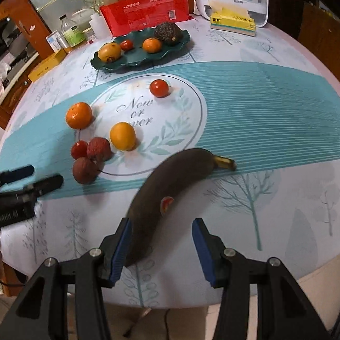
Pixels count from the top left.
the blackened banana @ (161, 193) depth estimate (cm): 14.1
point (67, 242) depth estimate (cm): 16.2
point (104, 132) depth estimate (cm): 21.7
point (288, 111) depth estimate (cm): 18.8
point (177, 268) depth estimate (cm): 13.8
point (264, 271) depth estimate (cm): 6.0
